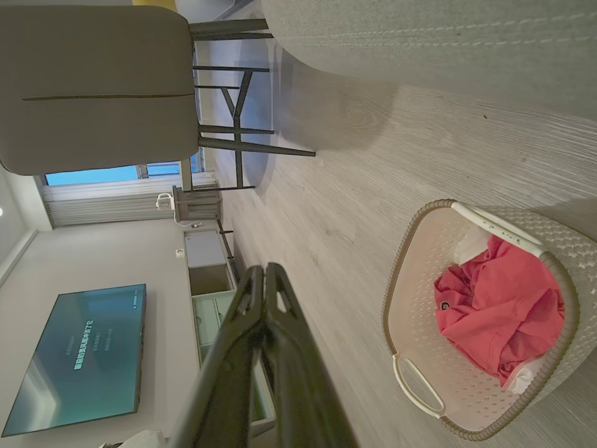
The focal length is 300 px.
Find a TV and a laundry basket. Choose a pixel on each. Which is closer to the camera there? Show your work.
TV: at (81, 381), depth ≈ 183.5 cm
Laundry basket: at (454, 392), depth ≈ 44.3 cm
Depths: 44.3 < 183.5
Closer to the camera: laundry basket
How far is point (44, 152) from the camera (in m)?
0.794
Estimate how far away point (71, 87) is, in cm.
74.9
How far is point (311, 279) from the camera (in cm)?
123.2
